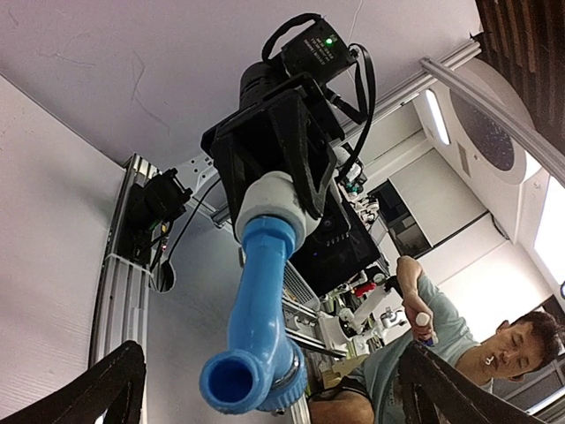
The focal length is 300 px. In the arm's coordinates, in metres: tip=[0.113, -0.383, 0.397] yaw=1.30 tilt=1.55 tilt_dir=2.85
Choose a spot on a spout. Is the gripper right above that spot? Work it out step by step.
Spout: at (259, 374)
Spot straight below the gripper: (271, 360)
Gap right in the image ≈ -0.007 m
Gap up in the image ≈ -0.009 m
Image right, in the arm's axes = (cos(yaw), sin(yaw)) = (cos(1.30), sin(1.30)) = (0.267, 0.964)
Image up, in the arm's axes = (-sin(yaw), cos(yaw)) = (-0.964, 0.267)
Move = gap right · image right + gap up · image up = -0.007 · (0.267, 0.964) + (-0.009) · (-0.964, 0.267) = (0.007, -0.009) m
Goal = tip + move = (0.113, -0.383) + (0.007, -0.009) = (0.120, -0.392) m
Length of the move = √(0.007² + (-0.009)²) = 0.011 m
Lined up (within 0.02 m)? 0.011 < 0.02, so yes
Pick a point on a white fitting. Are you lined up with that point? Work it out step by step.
White fitting: at (271, 196)
Spot straight below the gripper: (271, 360)
Gap right in the image ≈ -0.019 m
Gap up in the image ≈ 0.081 m
Image right, in the arm's axes = (cos(yaw), sin(yaw)) = (cos(1.30), sin(1.30)) = (0.267, 0.964)
Image up, in the arm's axes = (-sin(yaw), cos(yaw)) = (-0.964, 0.267)
Move = gap right · image right + gap up · image up = -0.019 · (0.267, 0.964) + 0.081 · (-0.964, 0.267) = (-0.083, 0.003) m
Goal = tip + move = (0.113, -0.383) + (-0.083, 0.003) = (0.030, -0.380) m
Length of the move = √((-0.083)² + 0.003²) = 0.083 m
Lined up (within 0.02 m)? 0.083 ≥ 0.02, so no
